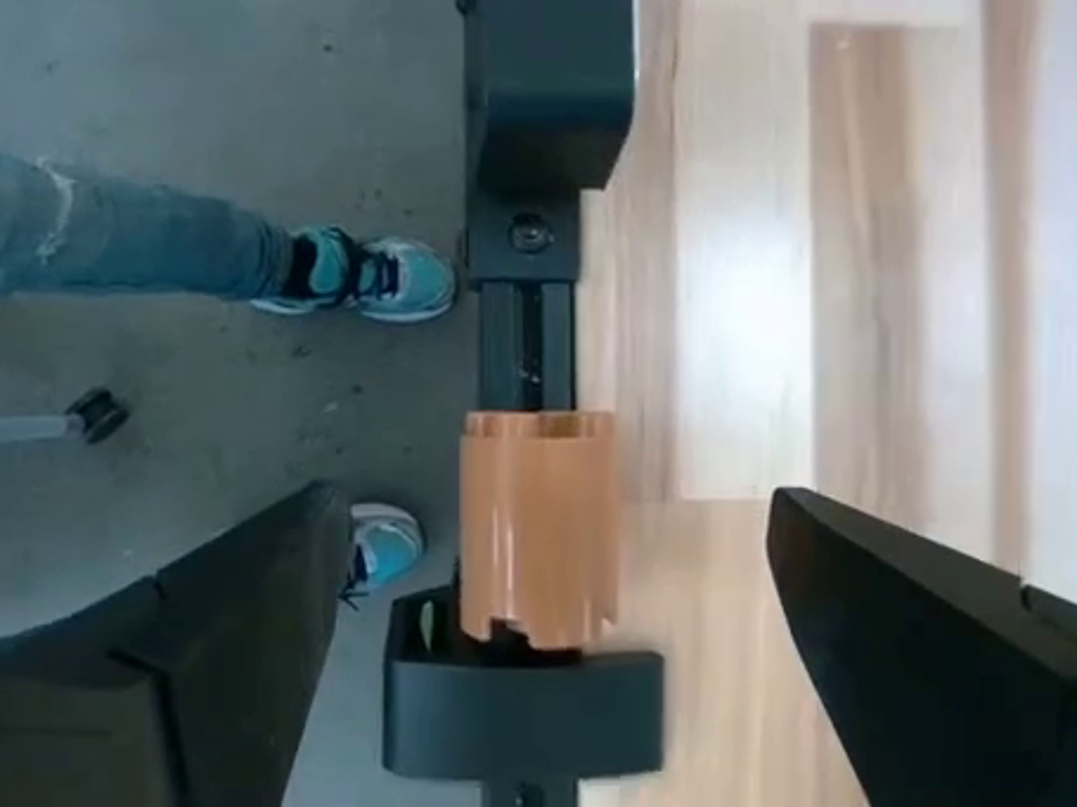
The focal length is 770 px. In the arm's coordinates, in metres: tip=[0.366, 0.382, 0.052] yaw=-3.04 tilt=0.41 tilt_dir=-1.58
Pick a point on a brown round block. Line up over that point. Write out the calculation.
Brown round block: at (538, 455)
Going straight down, the gripper lands at: (536, 491)
Error right in the image ~ 0.000 m
Error up in the image ~ 0.007 m
Image right, in the arm's axes = (cos(yaw), sin(yaw)) = (cos(-3.04), sin(-3.04)) = (-0.995, -0.101)
Image up, in the arm's axes = (-sin(yaw), cos(yaw)) = (0.101, -0.995)
Move = error right * image right + error up * image up = 0.000 * (-0.995, -0.101) + 0.007 * (0.101, -0.995) = (0.001, -0.007) m
Goal = tip + move = (0.366, 0.382) + (0.001, -0.007) = (0.367, 0.375) m
Length of the move = sqrt(0.001**2 + (-0.007)**2) = 0.007 m
Already lined up (within 0.02 m)? 0.007 < 0.02, so yes
